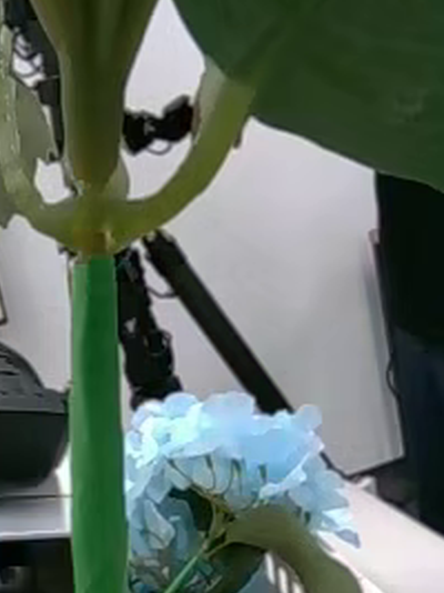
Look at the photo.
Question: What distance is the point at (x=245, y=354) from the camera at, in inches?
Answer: 47.6 in

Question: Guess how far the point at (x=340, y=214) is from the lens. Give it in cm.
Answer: 248.3 cm

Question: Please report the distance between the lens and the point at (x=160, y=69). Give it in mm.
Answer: 2194 mm

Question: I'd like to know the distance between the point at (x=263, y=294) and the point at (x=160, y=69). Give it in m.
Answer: 0.640 m

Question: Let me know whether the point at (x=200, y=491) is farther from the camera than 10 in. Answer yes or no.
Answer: yes

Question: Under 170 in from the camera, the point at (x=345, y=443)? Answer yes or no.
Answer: yes

